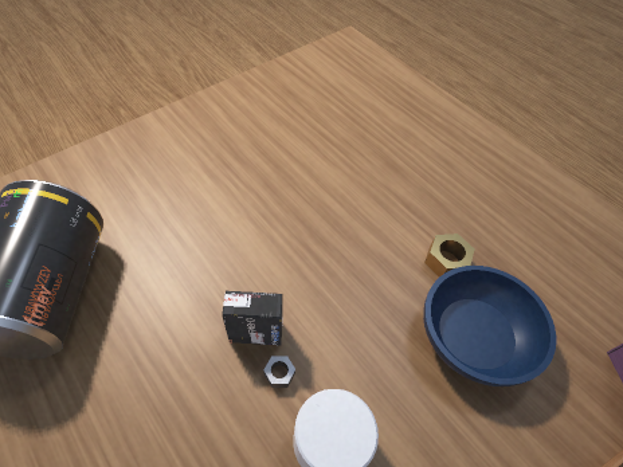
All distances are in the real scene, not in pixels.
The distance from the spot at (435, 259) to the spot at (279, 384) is 15.7 centimetres.
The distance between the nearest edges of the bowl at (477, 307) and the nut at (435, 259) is 0.8 centimetres.
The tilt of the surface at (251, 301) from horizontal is 0 deg.
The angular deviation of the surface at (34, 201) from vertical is 77 deg.
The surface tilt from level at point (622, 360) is 90 deg.
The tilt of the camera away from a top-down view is 35 deg.
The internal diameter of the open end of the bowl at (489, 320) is 8.1 centimetres.
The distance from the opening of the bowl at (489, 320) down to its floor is 2.3 centimetres.
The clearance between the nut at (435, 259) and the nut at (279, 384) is 14.2 centimetres.
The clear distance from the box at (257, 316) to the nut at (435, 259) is 13.0 centimetres.
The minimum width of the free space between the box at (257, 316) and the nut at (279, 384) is 1.1 centimetres.
